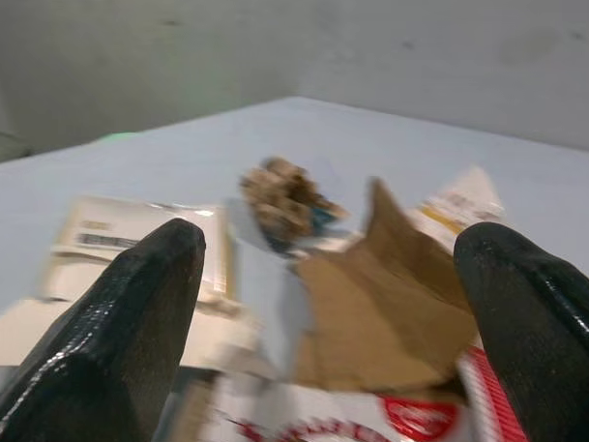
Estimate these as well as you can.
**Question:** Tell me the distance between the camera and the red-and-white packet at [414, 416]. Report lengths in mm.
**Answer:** ~165 millimetres

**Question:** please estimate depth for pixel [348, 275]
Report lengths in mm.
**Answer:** ~235 millimetres

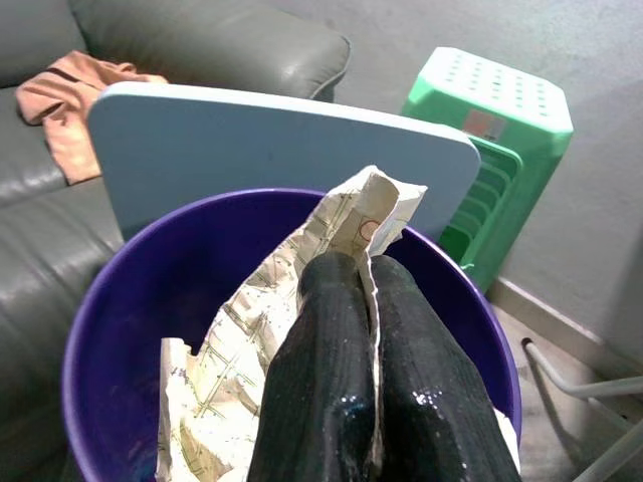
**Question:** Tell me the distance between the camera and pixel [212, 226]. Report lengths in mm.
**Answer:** ~338 millimetres

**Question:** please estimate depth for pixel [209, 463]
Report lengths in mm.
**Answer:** ~107 millimetres

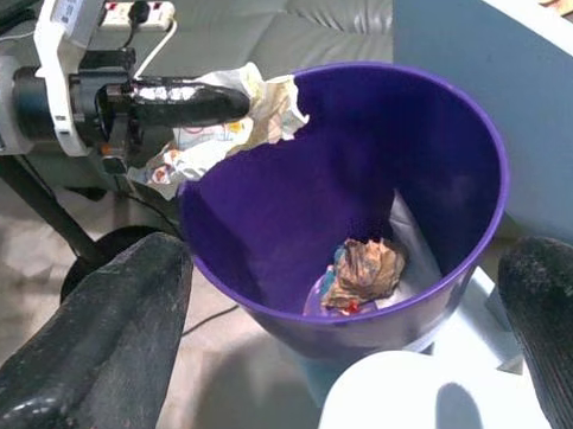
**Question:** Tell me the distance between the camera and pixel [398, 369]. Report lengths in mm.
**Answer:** ~139 millimetres

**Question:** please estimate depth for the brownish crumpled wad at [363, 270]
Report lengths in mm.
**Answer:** ~618 millimetres

